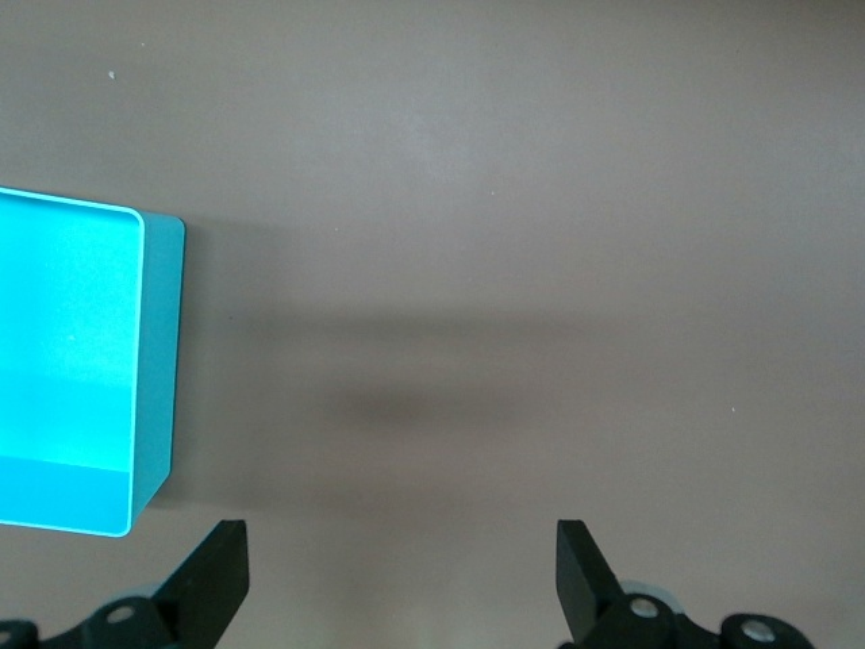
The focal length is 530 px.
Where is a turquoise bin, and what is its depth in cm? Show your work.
Position in the image: (81, 367)
Opposite edges: (74, 532), (93, 203)
Size in the image = √((93 - 74)² + (532 - 203)²) = 330 px
Actual size ≈ 33.4 cm
Distance from the camera = focal length · actual size / size in the image = 530 · 33.4 / 330 = 53.6 cm
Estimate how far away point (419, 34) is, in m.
0.509
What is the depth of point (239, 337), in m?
0.574
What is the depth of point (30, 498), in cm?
54.5
